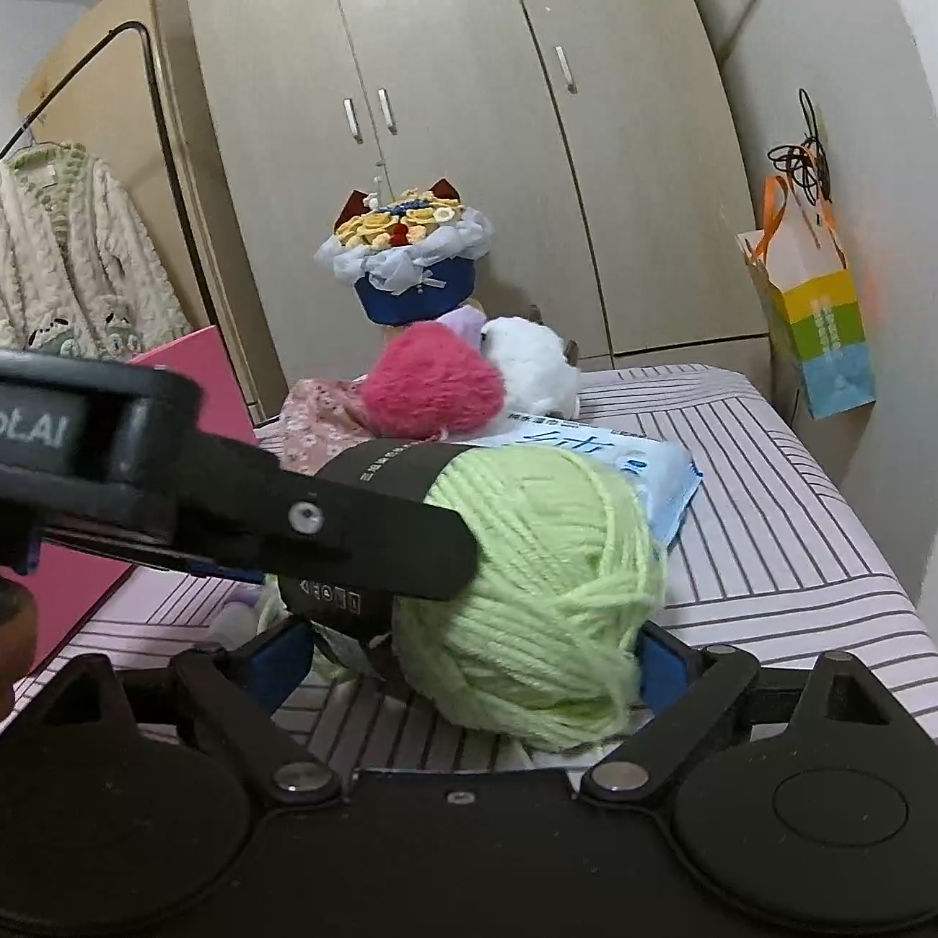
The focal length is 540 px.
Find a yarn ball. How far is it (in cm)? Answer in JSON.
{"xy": [532, 656], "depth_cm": 10.3}
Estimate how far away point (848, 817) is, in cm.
4.0
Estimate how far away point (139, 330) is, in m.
1.072
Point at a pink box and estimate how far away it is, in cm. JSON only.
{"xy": [68, 584], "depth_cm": 23.9}
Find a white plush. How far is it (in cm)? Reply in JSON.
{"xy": [524, 350], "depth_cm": 30.3}
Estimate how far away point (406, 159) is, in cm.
89.2
